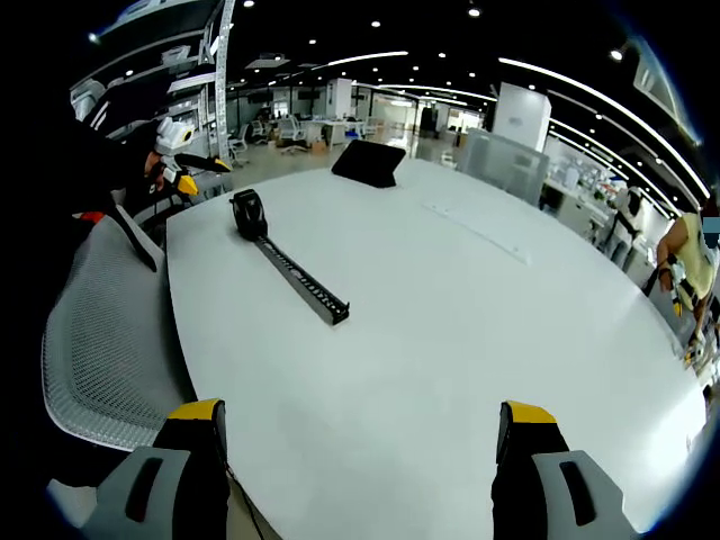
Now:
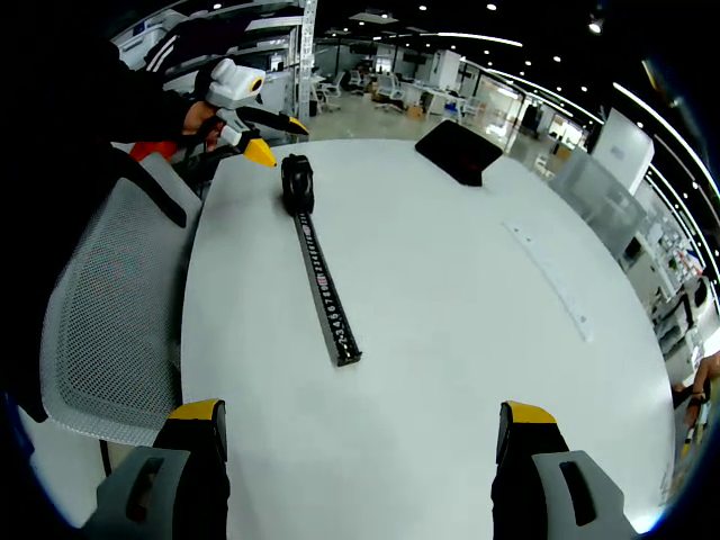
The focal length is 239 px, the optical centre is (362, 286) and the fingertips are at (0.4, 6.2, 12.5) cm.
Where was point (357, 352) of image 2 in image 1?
[344, 306]
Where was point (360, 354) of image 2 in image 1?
[347, 307]
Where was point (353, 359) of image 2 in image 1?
[344, 314]
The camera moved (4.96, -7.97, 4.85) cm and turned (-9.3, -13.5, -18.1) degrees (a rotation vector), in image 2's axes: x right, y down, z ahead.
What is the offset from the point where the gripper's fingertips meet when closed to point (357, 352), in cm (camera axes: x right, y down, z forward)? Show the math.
In image 1: (344, 306)
Lens distortion: small
Corrected for the turn = (344, 306) rotated by (9.3, 13.5, 18.1) degrees = (401, 270)
Disparity in y = 270 - 352 = -82 px
Pixels from centre = 270 - 286 = -16 px
Depth = (focal length * move down - pixels from centre * move ahead) / disparity = (239 * (-7.97) - (-16) * 4.85) / (-82) = (-1904.83 - (-77.6)) / (-82) = -1827.23 / (-82) = 22.3 cm
Right of the camera ≈ -0.5 cm
Down from the camera ≈ 6.3 cm
From the fingertips = (right, down, depth) - fingertips = (-0.5, 6.3, 22.3) - (0.4, 6.2, 12.5) = (-0.9, 0.1, 9.8) cm
Between the fingers? no
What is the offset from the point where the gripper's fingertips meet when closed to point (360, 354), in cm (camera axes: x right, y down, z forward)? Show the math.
In image 1: (347, 307)
Lens distortion: small
Corrected for the turn = (347, 307) rotated by (9.3, 13.5, 18.1) degrees = (403, 272)
Disparity in y = 272 - 354 = -82 px
Pixels from centre = 272 - 286 = -14 px
Depth = (focal length * move down - pixels from centre * move ahead) / disparity = (239 * (-7.97) - (-14) * 4.85) / (-82) = (-1904.83 - (-67.9)) / (-82) = -1836.93 / (-82) = 22.4 cm
Right of the camera ≈ -0.2 cm
Down from the camera ≈ 6.6 cm
From the fingertips = (right, down, depth) - fingertips = (-0.2, 6.6, 22.4) - (0.4, 6.2, 12.5) = (-0.6, 0.4, 9.9) cm
Between the fingers? no
